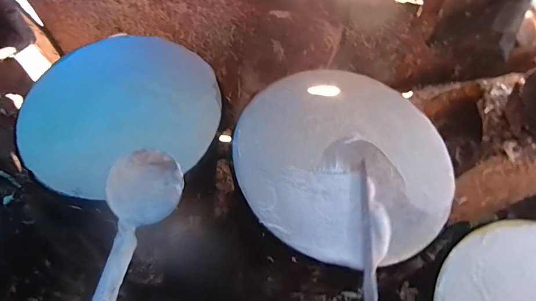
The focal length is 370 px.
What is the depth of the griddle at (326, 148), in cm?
65.2
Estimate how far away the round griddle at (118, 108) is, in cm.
71.0
